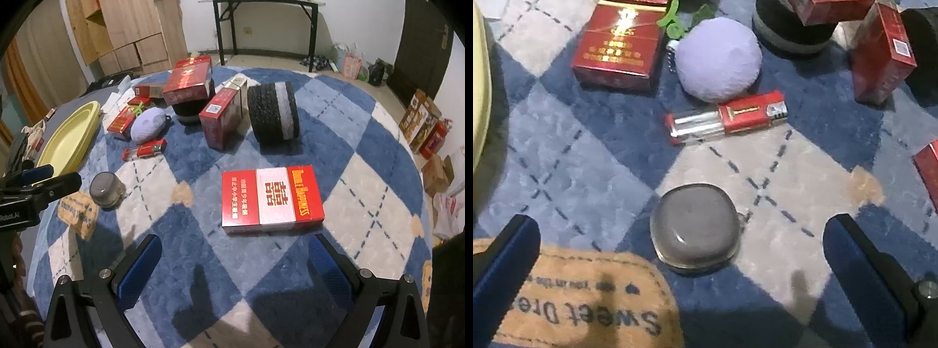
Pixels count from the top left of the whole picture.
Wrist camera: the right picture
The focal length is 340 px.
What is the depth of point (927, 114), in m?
0.213
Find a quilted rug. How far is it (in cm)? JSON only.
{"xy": [586, 155], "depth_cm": 19.9}
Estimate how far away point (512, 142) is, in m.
0.201
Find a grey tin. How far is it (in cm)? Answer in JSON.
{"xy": [696, 236], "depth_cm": 15.4}
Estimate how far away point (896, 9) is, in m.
0.198
